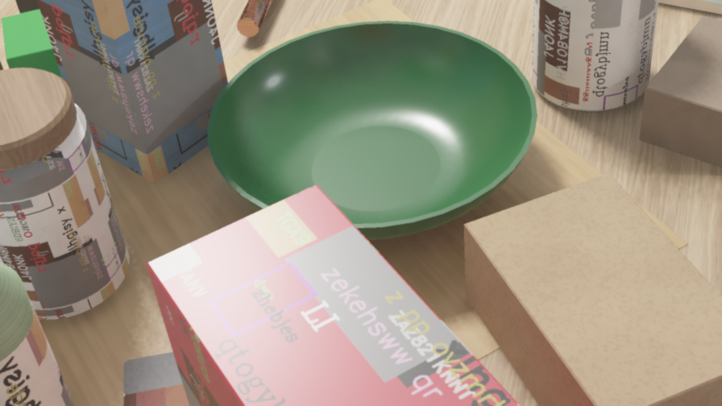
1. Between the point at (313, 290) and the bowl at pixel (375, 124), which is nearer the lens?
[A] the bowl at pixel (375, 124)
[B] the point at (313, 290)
[B] the point at (313, 290)
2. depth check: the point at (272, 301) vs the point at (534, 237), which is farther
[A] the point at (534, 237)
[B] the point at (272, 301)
[A] the point at (534, 237)
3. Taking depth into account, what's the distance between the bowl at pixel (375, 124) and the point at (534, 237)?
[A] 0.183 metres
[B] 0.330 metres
[A] 0.183 metres
